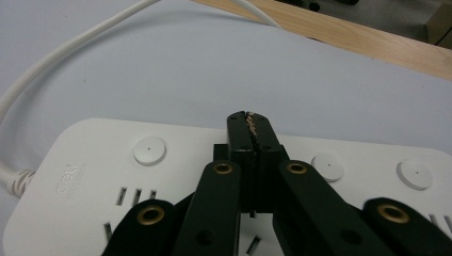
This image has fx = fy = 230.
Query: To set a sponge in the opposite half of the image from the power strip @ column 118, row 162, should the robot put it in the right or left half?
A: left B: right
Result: B
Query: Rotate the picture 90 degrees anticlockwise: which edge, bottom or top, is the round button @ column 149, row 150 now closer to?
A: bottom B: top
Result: A
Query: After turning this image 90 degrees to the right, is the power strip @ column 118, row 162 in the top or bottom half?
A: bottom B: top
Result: B
